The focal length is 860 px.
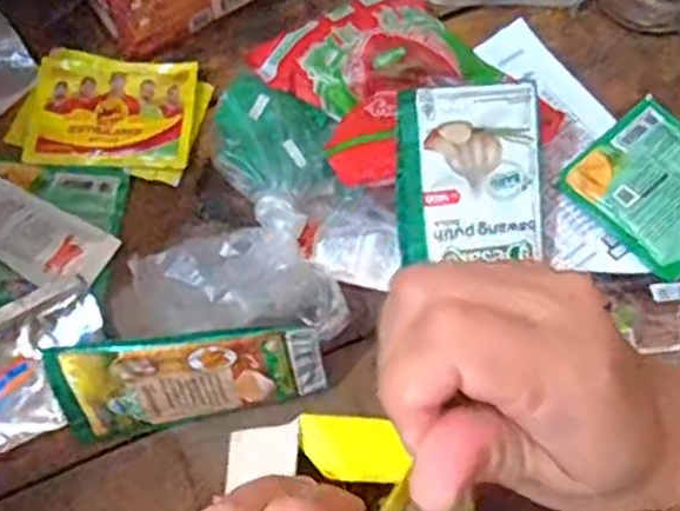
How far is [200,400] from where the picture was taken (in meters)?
0.359

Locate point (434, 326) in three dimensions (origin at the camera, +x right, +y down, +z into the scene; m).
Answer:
(0.022, 0.017, 0.200)

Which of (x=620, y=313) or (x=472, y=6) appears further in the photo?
(x=472, y=6)

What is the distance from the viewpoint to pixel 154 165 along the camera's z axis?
0.415 metres

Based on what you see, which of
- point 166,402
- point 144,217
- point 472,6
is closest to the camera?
point 166,402

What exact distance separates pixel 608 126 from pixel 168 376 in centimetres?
24.7

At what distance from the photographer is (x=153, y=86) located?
432 millimetres

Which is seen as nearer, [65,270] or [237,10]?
[65,270]

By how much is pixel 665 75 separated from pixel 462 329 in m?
0.305

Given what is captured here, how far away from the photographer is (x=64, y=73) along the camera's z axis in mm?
432

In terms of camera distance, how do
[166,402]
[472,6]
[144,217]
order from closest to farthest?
1. [166,402]
2. [144,217]
3. [472,6]

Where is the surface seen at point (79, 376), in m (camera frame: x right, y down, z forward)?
(-0.100, 0.046, 0.335)

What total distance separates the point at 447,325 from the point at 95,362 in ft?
0.580

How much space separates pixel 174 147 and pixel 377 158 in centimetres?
10.5

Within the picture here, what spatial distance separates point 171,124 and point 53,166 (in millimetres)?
59

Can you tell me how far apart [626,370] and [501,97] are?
0.576 ft

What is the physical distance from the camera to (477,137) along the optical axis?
37.1cm

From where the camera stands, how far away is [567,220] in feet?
1.336

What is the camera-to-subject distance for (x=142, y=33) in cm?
42.4

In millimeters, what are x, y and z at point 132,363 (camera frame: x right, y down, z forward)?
(-80, 41, 334)

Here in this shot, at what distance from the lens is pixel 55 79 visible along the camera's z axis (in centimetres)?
43.2

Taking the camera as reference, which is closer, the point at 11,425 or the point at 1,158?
the point at 11,425

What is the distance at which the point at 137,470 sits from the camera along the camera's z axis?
1.201 ft
